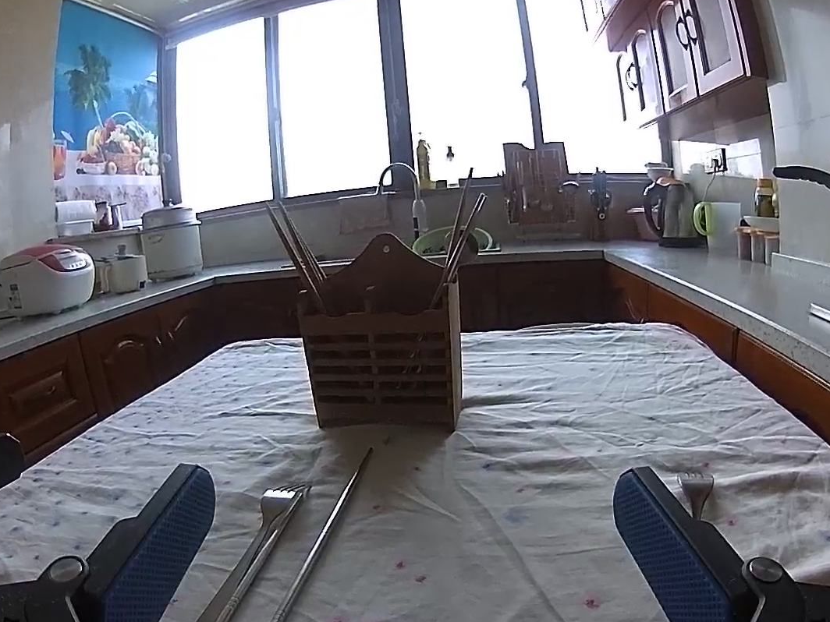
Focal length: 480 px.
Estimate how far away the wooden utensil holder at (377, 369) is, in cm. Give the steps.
Physical size: about 15.0 cm
Edges: (308, 367), (461, 354)
Size in pixels = sqrt((461 - 308)^2 + (367 - 354)^2) = 154 px
Depth = focal length * physical size / size in pixels = 480 * 15.0 / 154 = 46.8 cm
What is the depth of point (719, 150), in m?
1.473
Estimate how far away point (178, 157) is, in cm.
242.3
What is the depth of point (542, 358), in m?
0.619
